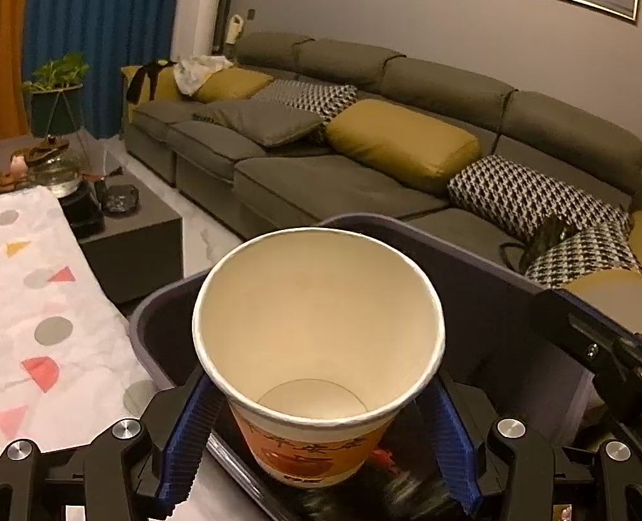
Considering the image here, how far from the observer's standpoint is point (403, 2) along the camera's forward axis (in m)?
1.790

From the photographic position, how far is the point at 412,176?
1.471 metres

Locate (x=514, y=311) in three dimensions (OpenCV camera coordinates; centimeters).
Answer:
(14.5, 3.9, 26.6)

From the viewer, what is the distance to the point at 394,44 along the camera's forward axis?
1923 mm

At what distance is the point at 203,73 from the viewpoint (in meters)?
2.275

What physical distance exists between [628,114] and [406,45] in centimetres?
122.5

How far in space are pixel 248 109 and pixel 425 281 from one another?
1.852 metres

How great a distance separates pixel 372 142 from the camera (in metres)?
1.582

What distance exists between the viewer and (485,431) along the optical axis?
7.6cm

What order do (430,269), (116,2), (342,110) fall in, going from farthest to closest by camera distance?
(116,2) → (342,110) → (430,269)

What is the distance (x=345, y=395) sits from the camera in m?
0.143

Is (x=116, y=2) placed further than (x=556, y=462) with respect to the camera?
Yes

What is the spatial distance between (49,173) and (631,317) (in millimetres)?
1078

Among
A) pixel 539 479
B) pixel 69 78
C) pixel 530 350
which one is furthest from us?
pixel 69 78

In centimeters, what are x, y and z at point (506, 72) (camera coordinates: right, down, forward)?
(88.5, -89.8, 154.7)

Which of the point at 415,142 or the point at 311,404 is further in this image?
the point at 415,142

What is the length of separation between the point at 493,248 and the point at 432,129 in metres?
0.650

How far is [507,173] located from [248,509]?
1376 mm

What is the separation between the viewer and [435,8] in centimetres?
168.2

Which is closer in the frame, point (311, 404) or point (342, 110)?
point (311, 404)

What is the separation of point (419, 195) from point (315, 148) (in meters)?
0.610

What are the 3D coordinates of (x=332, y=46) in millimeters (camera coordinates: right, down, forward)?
(68, -1251, 2034)

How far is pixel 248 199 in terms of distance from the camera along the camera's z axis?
1435mm
